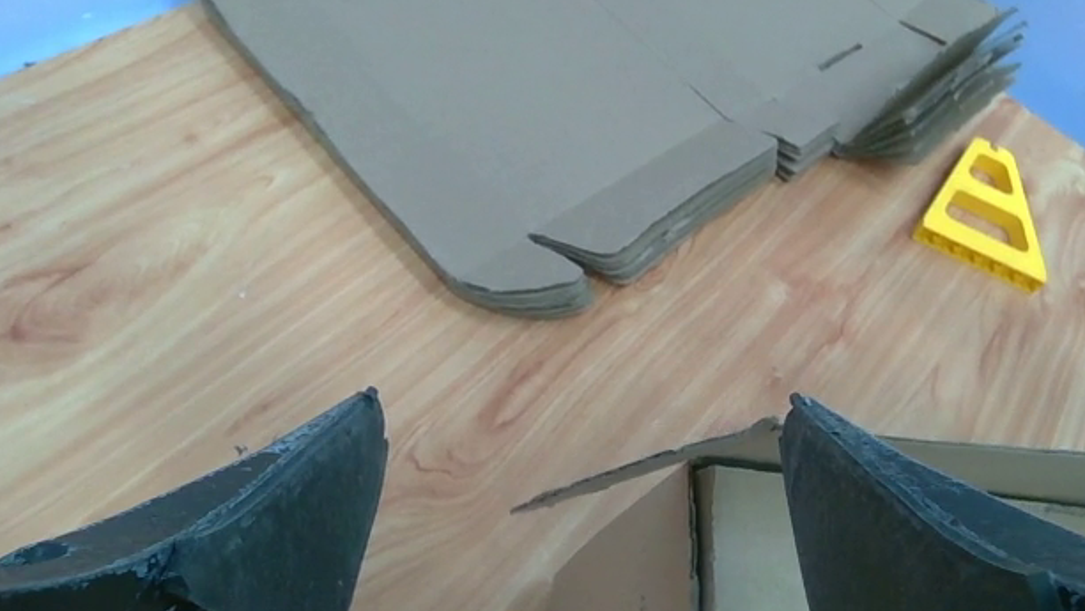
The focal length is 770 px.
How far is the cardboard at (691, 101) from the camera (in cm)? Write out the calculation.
Physical span ≈ 48.6 cm
Edges: (289, 101), (984, 101)
Span in the image = 984 − 289 = 695 px
Distance from the camera = focal length × physical span ÷ span in the image = 770 × 48.6 ÷ 695 = 53.8 cm
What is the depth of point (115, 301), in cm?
38.1
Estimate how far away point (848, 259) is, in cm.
51.6
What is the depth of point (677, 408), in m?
0.426
